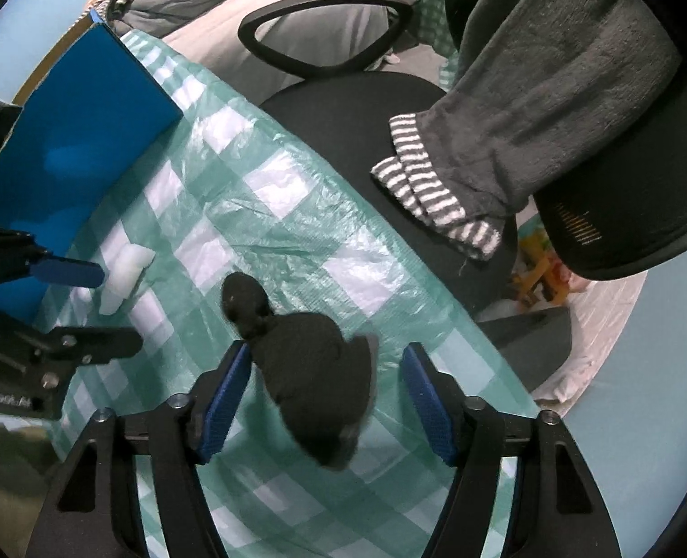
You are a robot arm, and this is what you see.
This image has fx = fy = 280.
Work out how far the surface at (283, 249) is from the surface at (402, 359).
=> Best guess: 8.0 centimeters.
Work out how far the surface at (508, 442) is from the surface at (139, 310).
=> Best guess: 20.1 centimeters.
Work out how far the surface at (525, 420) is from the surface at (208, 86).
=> Best guess: 27.8 centimeters.
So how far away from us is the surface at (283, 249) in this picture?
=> The camera is 14.2 centimeters from the surface at (283, 249).
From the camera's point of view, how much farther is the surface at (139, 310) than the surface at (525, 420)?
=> My estimate is 7.3 centimeters.
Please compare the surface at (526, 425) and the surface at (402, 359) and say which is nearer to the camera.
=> I'd say the surface at (526, 425).
